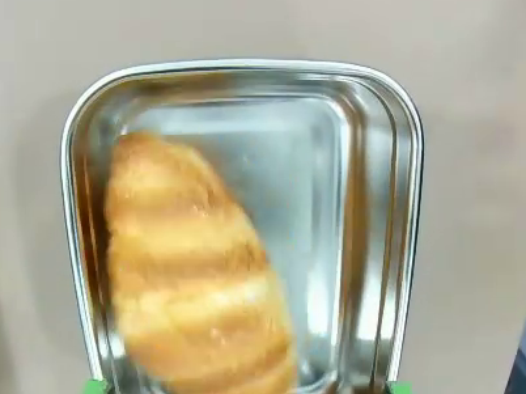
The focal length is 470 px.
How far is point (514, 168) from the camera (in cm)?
22.4
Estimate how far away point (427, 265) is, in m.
0.240
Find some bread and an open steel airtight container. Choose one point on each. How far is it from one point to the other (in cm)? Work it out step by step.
Bread: pixel (199, 309), depth ≈ 16.0 cm
Open steel airtight container: pixel (402, 198), depth ≈ 17.4 cm
Offset in the image plane ≈ 8.6 cm
Depth offset = 17.4 − 16.0 = 1.4 cm
Distance = √(offset in the image plane² + depth offset²) = √(8.6² + 1.4²) = 8.7 cm
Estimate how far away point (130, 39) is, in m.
0.187
